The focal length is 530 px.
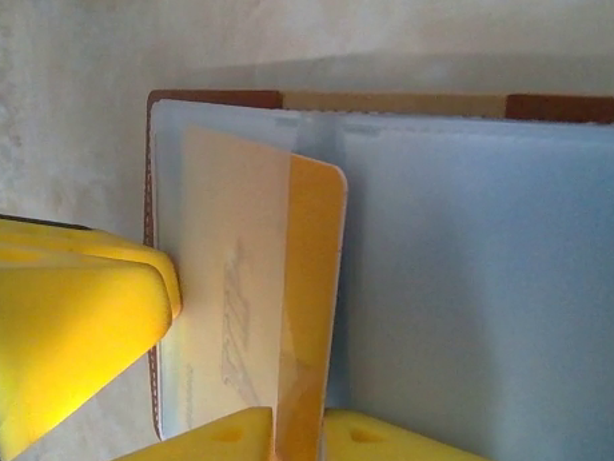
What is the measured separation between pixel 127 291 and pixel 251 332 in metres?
0.03

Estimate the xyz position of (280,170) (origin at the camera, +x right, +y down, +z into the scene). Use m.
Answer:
(-0.004, -0.010, 0.084)

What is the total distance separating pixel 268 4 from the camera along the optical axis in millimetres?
106

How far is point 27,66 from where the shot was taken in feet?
0.73

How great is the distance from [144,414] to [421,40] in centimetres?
15.1

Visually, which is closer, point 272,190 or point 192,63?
point 272,190

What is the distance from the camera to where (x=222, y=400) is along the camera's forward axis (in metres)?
0.11

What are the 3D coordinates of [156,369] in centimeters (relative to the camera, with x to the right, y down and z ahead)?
(-4.2, 3.9, 14.5)

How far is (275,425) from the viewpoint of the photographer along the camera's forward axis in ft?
0.29

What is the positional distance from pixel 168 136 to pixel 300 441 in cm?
7.3

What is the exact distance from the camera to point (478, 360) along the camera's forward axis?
66 millimetres

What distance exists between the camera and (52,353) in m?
0.09

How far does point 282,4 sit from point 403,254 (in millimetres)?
59

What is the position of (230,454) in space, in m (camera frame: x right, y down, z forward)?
(-0.011, 0.031, 0.072)

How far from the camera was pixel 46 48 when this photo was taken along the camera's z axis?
203mm

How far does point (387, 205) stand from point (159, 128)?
0.07 metres

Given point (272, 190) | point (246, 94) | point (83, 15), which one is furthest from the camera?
point (83, 15)

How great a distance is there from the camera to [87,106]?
0.18 metres

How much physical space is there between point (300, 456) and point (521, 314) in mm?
46

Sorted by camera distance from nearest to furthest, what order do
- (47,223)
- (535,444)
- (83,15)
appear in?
(535,444)
(47,223)
(83,15)

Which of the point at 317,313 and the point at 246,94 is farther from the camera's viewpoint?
the point at 246,94

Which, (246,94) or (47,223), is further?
(47,223)

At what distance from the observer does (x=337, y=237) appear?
0.249 feet
